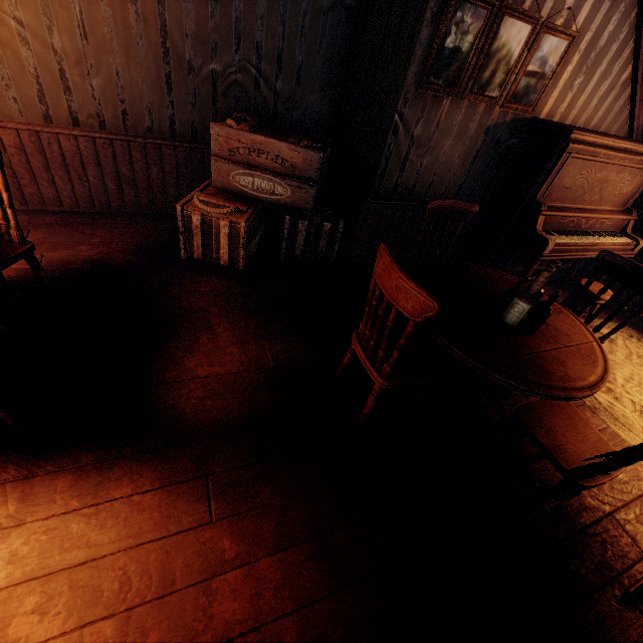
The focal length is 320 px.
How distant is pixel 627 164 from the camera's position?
367cm

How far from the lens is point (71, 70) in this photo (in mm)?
2963

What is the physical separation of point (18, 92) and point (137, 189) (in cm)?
116

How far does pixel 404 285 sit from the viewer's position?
164 cm

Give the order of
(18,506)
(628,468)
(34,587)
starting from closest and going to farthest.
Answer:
(34,587) → (18,506) → (628,468)

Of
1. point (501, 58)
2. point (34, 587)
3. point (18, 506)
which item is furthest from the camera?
point (501, 58)

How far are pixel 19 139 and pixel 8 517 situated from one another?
3.44 metres

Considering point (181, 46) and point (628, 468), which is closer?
point (628, 468)

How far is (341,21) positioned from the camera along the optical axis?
3396 mm

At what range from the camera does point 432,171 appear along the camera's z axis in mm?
3527

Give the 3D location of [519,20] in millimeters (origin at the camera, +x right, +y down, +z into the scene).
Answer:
(1695, -2570, 2746)

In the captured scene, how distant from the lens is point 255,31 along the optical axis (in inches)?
127

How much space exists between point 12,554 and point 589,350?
11.4 feet

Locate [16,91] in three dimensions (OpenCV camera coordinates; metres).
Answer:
(-2.78, -2.09, 2.93)

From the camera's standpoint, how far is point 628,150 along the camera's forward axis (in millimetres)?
3529

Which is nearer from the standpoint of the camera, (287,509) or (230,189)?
(287,509)

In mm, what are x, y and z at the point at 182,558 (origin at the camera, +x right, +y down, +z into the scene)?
(-692, 1176, 1599)

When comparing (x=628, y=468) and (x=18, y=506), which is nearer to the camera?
(x=18, y=506)

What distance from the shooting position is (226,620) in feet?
4.81

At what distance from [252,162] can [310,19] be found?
1655mm

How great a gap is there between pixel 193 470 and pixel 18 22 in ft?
12.7

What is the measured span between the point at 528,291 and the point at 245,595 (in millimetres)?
2344

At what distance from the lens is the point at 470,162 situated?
3.62 metres
